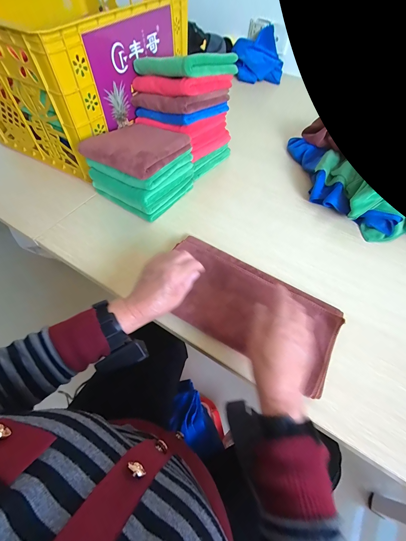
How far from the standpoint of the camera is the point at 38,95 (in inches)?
19.52

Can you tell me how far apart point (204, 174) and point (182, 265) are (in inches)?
15.29

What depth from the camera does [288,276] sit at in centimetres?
48.2

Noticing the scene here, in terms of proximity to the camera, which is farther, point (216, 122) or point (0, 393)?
point (216, 122)

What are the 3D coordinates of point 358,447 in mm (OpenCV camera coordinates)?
(214, 244, 331)

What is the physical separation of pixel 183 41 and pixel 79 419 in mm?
943

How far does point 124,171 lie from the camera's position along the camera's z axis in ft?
1.52

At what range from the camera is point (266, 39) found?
1.12 meters

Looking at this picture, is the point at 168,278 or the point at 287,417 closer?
the point at 287,417

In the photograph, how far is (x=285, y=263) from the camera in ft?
1.66

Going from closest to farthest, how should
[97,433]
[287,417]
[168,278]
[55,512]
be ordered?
[55,512] < [97,433] < [287,417] < [168,278]

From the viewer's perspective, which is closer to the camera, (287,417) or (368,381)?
(287,417)

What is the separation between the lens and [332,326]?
0.41 meters

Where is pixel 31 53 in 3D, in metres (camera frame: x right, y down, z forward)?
(-0.293, -0.371, 0.412)

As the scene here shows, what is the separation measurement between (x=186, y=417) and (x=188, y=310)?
25.9cm

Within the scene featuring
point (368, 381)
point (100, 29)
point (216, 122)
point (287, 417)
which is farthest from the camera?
point (216, 122)

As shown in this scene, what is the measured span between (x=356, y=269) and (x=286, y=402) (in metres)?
0.38

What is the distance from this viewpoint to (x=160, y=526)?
164mm

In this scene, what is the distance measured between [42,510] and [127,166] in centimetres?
46.4

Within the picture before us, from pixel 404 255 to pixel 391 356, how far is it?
251 millimetres

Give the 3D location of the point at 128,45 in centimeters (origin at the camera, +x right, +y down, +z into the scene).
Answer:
(-16.3, -49.2, 52.7)

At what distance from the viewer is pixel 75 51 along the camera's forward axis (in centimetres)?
44.2

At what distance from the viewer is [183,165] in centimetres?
54.0
